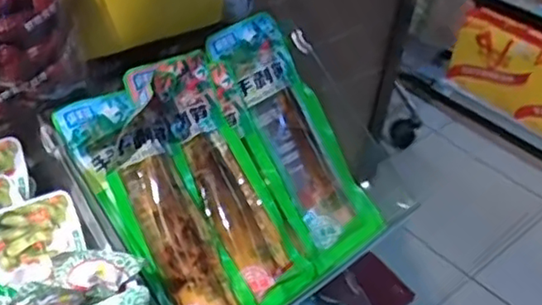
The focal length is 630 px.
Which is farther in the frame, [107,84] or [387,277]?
[387,277]

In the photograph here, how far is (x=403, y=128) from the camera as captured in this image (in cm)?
276.4

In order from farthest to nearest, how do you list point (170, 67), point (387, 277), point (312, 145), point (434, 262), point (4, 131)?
1. point (434, 262)
2. point (387, 277)
3. point (312, 145)
4. point (170, 67)
5. point (4, 131)

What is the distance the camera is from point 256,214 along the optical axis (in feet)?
2.03

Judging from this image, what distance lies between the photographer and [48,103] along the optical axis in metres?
0.54

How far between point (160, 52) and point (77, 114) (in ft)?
0.38

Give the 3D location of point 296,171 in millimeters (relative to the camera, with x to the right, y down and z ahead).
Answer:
(27, 20, 673)

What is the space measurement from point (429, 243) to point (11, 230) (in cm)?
197.5

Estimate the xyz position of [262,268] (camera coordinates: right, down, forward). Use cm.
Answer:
(-0.8, 10.8, 58.6)

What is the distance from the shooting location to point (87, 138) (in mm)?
552

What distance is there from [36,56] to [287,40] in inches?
11.57

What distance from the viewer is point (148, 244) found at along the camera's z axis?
22.02 inches

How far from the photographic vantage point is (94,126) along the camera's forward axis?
1.827 ft

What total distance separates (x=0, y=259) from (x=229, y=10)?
0.34 m

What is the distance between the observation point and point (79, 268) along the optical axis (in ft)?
1.55

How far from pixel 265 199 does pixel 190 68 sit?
147 mm

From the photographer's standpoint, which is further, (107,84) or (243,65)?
(243,65)

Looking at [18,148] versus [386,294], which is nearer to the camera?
[18,148]

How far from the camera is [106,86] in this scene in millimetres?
577

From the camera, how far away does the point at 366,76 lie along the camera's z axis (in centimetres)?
125.6

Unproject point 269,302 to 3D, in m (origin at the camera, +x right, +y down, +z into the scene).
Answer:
(-0.002, 0.140, 0.589)

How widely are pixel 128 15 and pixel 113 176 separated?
0.14 meters

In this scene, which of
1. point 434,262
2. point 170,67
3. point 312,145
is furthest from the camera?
point 434,262
